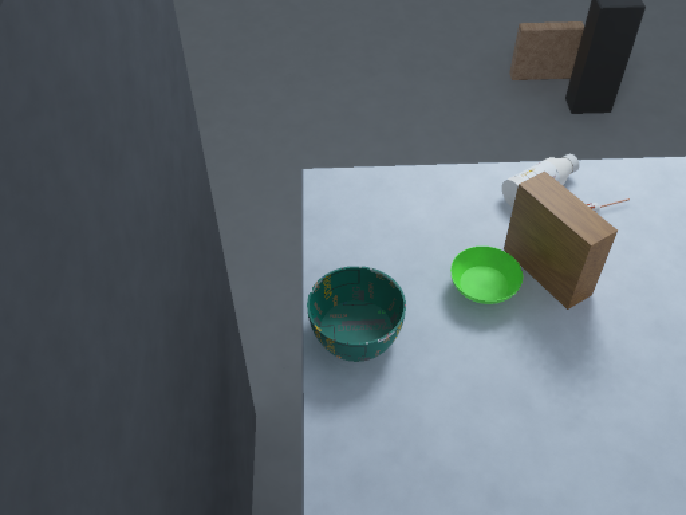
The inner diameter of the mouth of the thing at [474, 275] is 10 centimetres.
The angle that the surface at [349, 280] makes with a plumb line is 10 degrees.
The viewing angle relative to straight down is 41 degrees.
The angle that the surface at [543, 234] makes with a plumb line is 0 degrees.
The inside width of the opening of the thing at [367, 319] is 12 centimetres.
